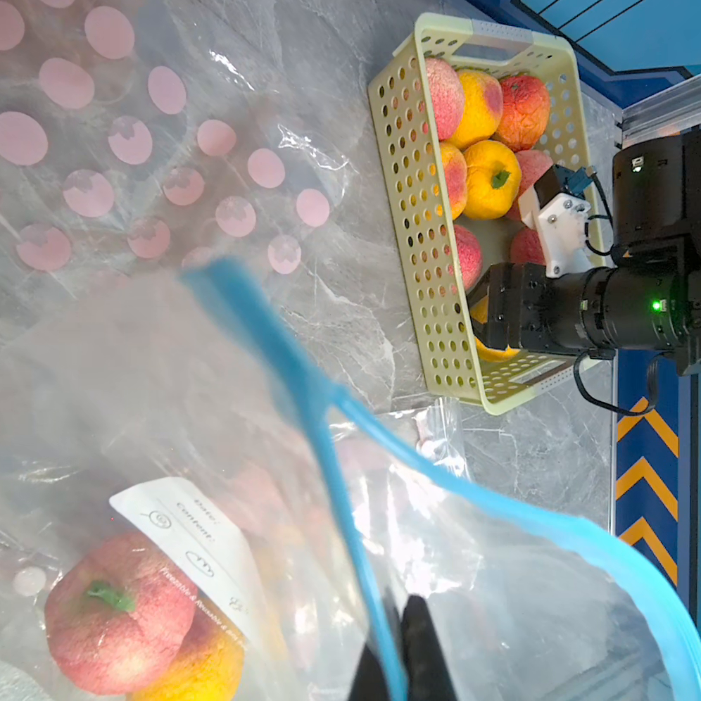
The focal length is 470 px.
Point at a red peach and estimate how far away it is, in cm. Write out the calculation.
Pixel: (121, 603)
Edges: (70, 570), (167, 667)
Size in pixels = √((167 − 70)² + (667 − 570)²) = 137 px
True size ≈ 7.2 cm
Distance = focal length × true size ÷ size in pixels = 470 × 7.2 ÷ 137 = 24.7 cm
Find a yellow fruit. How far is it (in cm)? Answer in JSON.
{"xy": [492, 163], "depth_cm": 43.2}
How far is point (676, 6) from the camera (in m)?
0.527
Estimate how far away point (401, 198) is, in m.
0.412
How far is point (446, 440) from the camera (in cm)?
46.9
